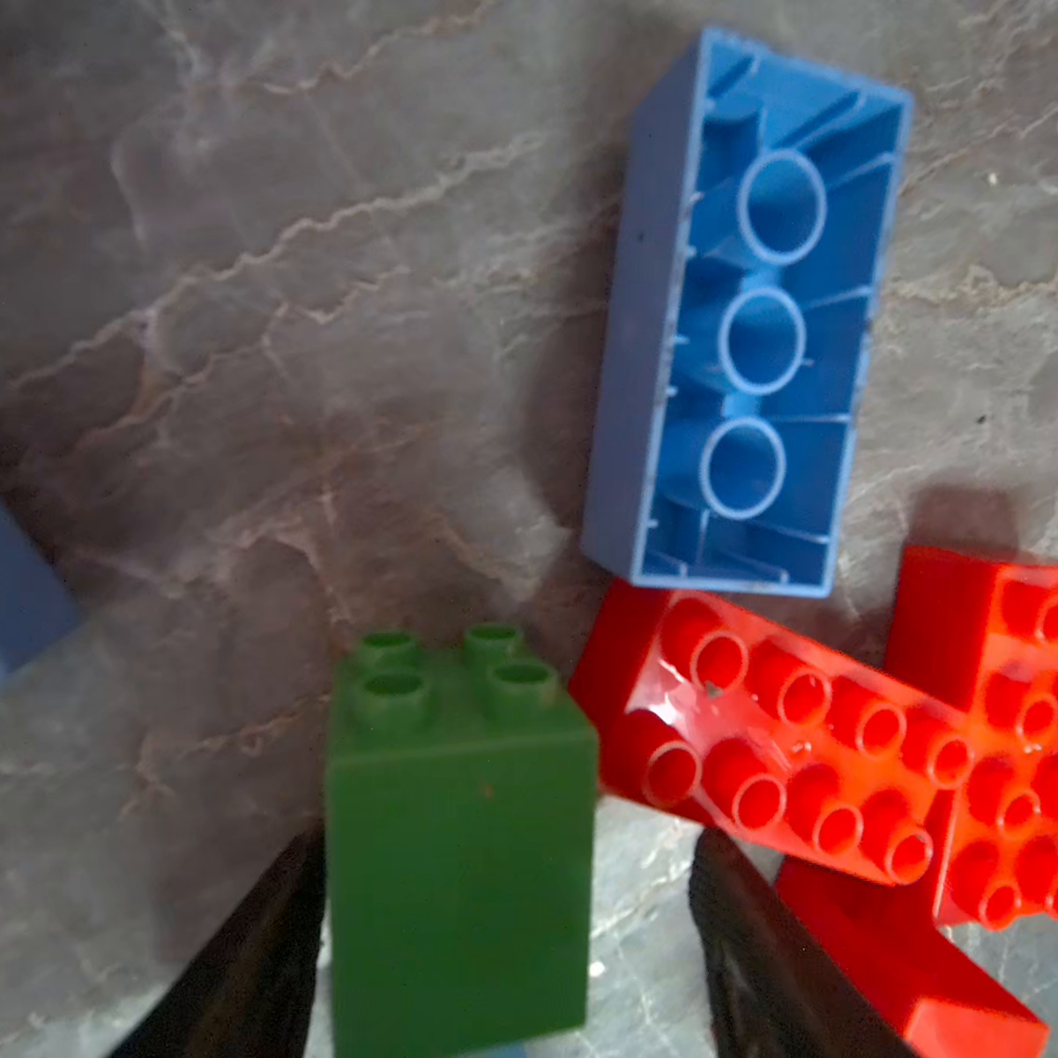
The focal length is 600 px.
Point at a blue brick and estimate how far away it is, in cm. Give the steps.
Pixel: (763, 170)
Opposite edges: (612, 295), (868, 339)
Span in the image = sqrt((868 - 612)^2 + (339 - 295)^2) = 260 px
Actual span ≈ 3.6 cm
Distance = focal length * actual span / span in the image = 600 * 3.6 / 260 = 8.3 cm
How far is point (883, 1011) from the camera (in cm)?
9.7
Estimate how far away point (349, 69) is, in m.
0.08
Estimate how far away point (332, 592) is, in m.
0.09
